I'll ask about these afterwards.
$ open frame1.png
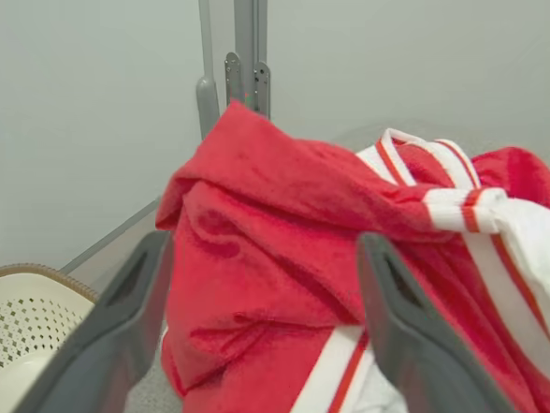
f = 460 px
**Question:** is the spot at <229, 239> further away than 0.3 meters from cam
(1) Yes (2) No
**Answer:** 2

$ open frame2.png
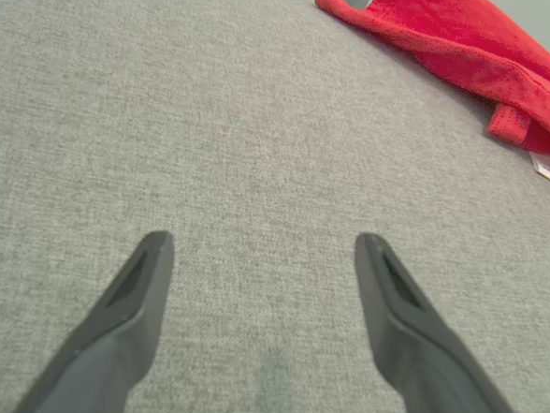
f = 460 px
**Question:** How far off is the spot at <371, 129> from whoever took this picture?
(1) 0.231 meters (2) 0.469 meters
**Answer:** 1

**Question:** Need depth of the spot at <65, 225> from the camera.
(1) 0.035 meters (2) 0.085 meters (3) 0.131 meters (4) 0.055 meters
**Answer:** 3

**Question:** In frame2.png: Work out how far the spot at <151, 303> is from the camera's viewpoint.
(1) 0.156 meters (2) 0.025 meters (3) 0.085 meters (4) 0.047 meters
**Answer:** 3

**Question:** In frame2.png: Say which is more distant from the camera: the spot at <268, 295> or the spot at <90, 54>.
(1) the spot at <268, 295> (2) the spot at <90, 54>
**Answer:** 2

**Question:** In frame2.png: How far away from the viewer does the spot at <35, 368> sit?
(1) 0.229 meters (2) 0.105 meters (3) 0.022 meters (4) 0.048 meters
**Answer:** 2

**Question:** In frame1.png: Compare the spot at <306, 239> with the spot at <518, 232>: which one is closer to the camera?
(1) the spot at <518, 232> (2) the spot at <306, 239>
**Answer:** 1

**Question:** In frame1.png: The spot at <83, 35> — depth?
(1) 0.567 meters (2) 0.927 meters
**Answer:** 1

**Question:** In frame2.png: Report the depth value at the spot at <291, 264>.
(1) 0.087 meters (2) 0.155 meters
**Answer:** 2

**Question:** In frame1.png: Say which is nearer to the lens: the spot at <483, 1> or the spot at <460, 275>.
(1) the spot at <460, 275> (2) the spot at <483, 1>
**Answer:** 1

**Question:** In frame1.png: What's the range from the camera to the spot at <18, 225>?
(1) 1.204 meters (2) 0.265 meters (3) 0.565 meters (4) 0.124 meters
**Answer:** 3

